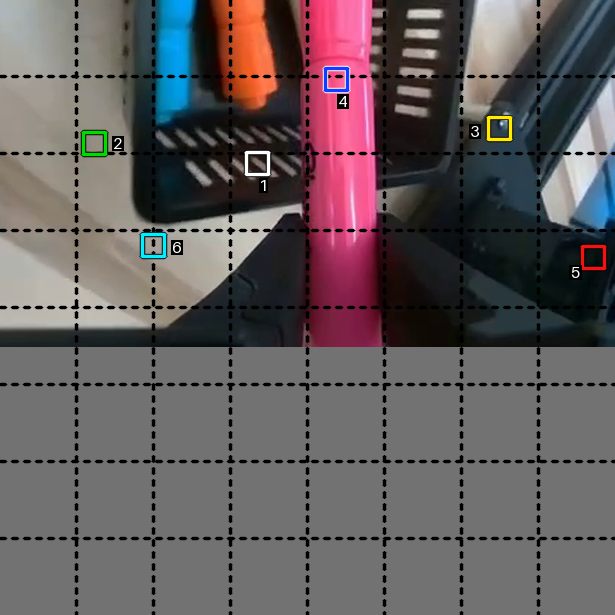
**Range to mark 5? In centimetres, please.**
19.6cm

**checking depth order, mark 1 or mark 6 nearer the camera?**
Mark 1

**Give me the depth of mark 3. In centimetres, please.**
24.6cm

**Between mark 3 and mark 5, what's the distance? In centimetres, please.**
8.0cm

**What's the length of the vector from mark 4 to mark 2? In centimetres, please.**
8.7cm

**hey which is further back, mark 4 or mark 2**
Mark 2

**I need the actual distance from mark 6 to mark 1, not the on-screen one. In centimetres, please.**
5.5cm

